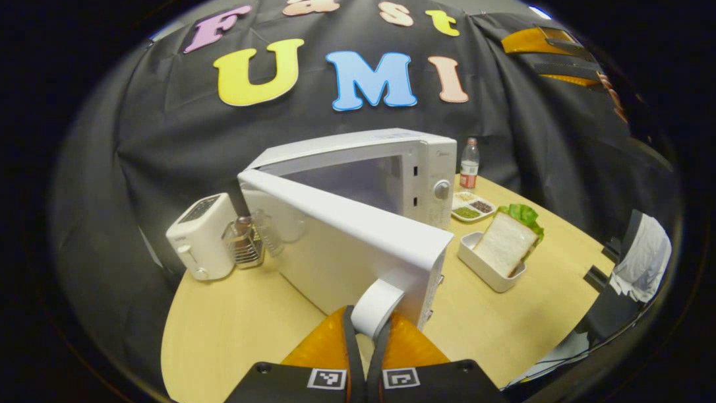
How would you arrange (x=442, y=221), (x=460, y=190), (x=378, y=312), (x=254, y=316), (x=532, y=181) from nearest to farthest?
(x=378, y=312)
(x=254, y=316)
(x=442, y=221)
(x=460, y=190)
(x=532, y=181)

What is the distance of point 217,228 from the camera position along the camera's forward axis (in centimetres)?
43.9

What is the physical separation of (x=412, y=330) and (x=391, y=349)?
0.077 ft

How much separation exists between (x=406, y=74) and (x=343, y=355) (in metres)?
1.01

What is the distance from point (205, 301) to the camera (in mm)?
353

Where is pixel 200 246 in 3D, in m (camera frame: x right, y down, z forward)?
(-0.366, 0.107, 0.378)

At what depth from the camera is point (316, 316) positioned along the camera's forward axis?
0.34 meters

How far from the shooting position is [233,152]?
0.65 m

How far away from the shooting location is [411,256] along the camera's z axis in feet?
0.34

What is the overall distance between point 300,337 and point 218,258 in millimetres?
299

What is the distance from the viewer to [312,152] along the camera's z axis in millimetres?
396

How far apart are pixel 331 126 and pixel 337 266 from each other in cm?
71.0

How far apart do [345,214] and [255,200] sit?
0.20 metres

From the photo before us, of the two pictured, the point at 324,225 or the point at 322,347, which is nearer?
the point at 322,347

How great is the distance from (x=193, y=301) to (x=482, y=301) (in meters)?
0.66

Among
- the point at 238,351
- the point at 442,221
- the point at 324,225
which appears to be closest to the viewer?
the point at 324,225

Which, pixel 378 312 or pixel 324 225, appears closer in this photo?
pixel 378 312

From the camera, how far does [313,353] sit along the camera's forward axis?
0.07m

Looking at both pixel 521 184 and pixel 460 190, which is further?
pixel 521 184

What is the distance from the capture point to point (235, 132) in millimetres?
628

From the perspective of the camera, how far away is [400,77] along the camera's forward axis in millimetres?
757

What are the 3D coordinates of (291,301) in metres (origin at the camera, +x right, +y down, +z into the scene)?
(-0.139, 0.231, 0.373)

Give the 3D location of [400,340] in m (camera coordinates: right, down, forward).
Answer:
(0.022, 0.083, 0.087)
